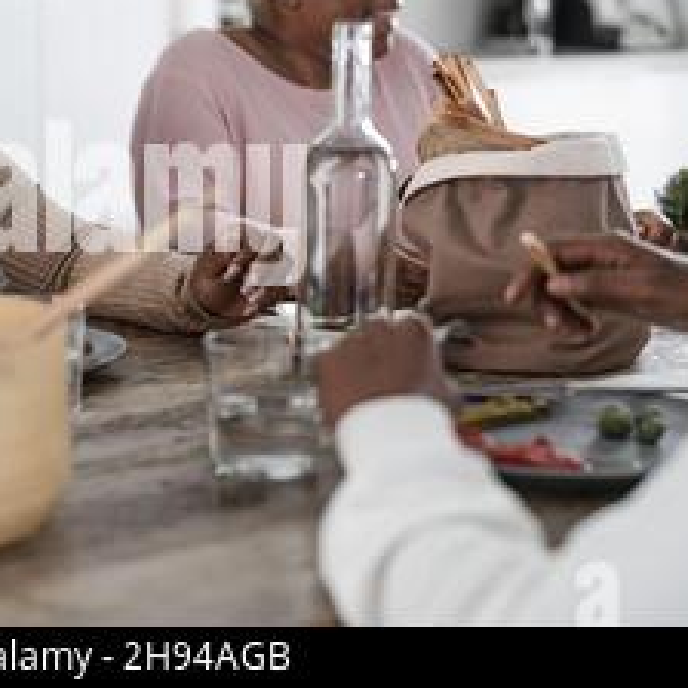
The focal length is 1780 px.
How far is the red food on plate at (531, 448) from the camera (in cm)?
118.5
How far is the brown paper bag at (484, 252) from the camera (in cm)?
149.2
